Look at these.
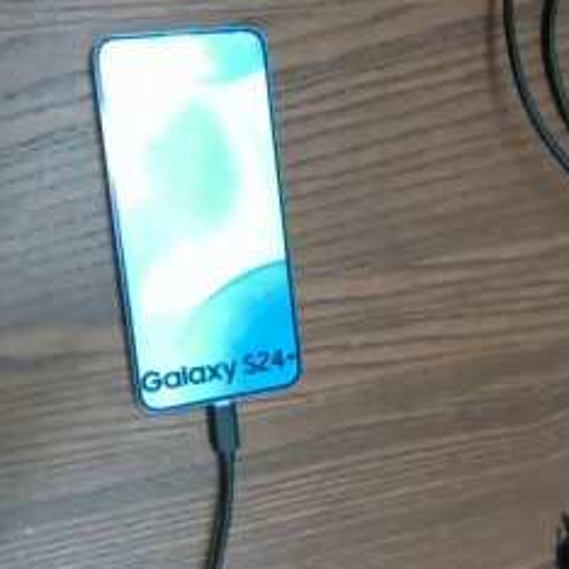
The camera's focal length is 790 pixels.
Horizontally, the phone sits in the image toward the left.
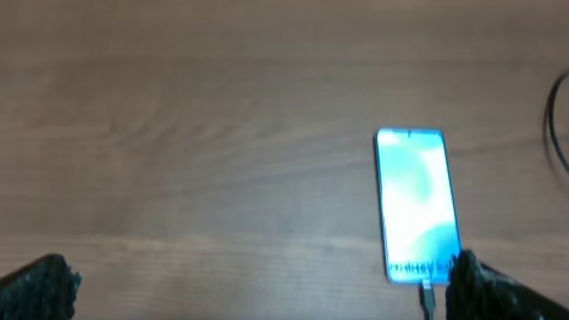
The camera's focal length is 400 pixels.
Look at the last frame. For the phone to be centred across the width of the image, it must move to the left.
